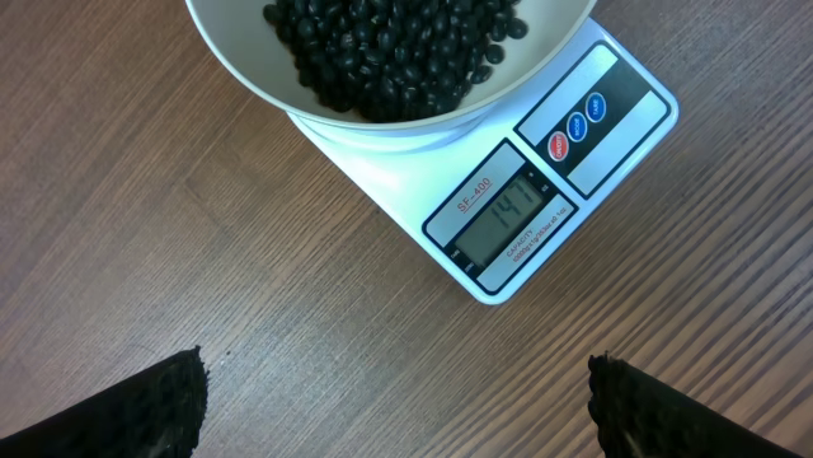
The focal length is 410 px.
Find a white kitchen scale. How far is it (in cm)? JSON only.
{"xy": [489, 195], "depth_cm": 22.3}
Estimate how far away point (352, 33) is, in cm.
19.8
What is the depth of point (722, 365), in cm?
22.8
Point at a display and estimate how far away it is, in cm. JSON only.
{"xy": [506, 215], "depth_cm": 22.3}
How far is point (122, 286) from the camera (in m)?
0.264
